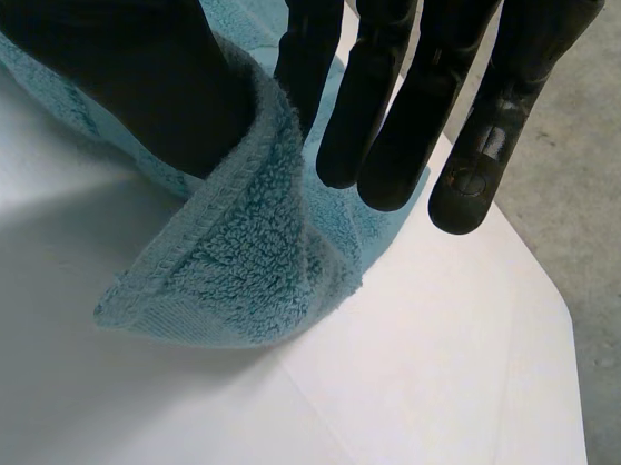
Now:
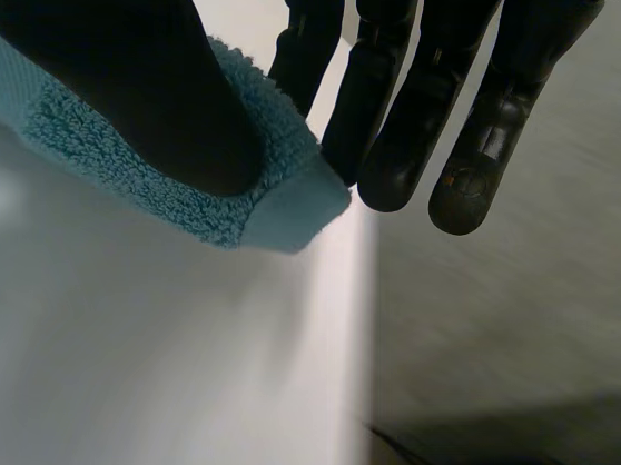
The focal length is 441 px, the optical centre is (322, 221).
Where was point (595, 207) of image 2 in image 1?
out of view
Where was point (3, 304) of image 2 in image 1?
out of view
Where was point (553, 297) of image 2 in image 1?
out of view
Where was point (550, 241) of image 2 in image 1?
out of view
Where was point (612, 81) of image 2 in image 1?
out of view
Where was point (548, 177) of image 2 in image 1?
out of view
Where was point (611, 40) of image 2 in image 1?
out of view
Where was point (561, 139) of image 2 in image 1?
out of view
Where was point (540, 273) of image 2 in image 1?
out of view
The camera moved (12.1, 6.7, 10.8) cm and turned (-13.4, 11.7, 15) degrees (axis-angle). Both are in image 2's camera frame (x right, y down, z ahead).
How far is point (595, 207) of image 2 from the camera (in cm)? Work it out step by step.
In image 1: out of view, so can't triangulate
Estimated depth ≈ 60.7 cm
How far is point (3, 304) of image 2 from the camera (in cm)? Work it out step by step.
In image 1: out of view, so can't triangulate
Estimated depth ≈ 12.2 cm
